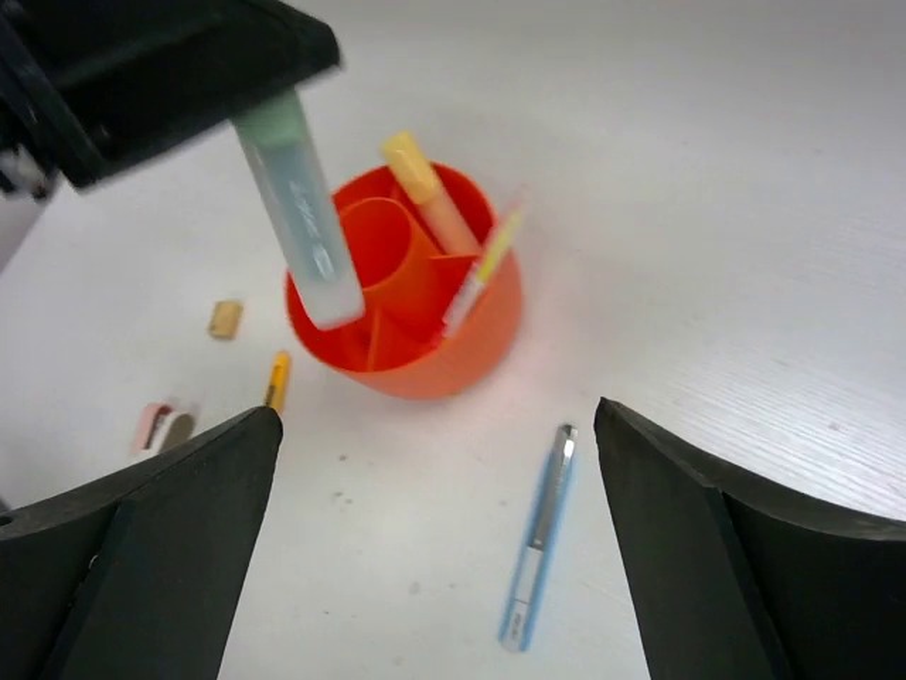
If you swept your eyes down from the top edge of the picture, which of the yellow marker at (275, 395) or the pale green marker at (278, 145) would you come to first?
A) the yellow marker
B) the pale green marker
B
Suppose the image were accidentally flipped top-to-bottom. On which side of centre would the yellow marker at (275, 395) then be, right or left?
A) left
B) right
A
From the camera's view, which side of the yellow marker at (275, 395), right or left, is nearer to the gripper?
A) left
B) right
B
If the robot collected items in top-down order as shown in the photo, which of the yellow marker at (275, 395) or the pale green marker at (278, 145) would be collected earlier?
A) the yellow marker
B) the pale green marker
B
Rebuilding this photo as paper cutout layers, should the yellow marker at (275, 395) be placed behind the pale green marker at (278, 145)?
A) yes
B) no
A
